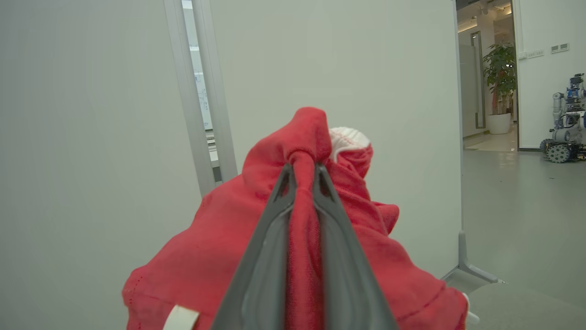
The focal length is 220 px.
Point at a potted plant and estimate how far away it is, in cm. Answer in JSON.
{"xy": [499, 70], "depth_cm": 346.4}
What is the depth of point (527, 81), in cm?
296.4
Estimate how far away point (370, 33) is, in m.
0.662
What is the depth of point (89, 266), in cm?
38.5
